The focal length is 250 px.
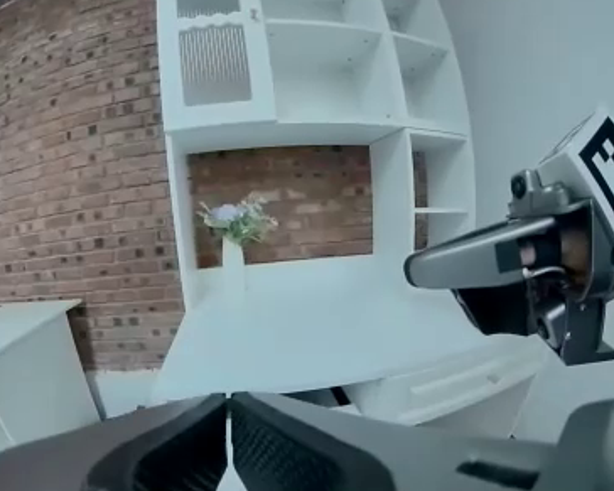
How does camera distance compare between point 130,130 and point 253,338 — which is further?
point 130,130

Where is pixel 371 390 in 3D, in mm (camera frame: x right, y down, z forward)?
(136, 269, 457)

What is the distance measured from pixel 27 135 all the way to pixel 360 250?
5.140 feet

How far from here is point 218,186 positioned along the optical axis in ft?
3.06

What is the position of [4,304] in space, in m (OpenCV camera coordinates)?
(-1.388, 0.258, 0.627)

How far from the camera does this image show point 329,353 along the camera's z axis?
0.48 meters

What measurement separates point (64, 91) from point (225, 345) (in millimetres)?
1217

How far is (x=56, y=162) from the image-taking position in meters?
0.70

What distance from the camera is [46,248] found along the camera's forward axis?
0.72m

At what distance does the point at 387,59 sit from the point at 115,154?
40.81 inches

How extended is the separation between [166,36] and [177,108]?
23.8cm

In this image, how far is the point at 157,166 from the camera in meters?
0.85

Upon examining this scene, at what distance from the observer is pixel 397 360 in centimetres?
46.5

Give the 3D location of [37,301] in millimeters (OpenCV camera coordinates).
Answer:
(-1189, 237, 712)

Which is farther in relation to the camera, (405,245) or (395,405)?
(405,245)

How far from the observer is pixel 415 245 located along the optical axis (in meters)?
1.19

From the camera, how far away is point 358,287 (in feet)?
2.93

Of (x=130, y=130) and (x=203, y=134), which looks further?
(x=130, y=130)

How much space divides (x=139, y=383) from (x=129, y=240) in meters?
0.69

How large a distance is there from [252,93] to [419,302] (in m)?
0.74

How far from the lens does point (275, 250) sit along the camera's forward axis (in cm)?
103.3
